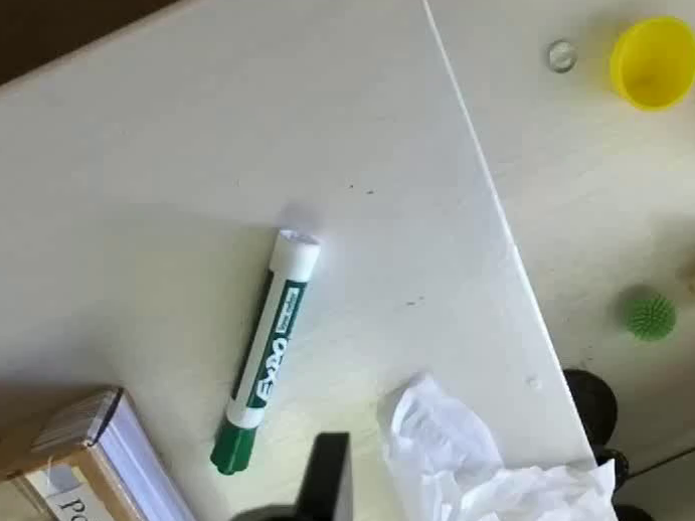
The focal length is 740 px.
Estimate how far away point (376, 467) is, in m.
0.41
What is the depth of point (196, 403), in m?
0.38
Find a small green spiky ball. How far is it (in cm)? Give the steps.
Position in the image: (648, 309)
Edges: (625, 317), (676, 317)
Size in pixels = 676 - 625 = 51 px
Physical size ≈ 4.0 cm
Distance from the camera = focal length × physical size / size in pixels = 740 × 4.0 / 51 = 58.0 cm
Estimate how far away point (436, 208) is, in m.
0.36
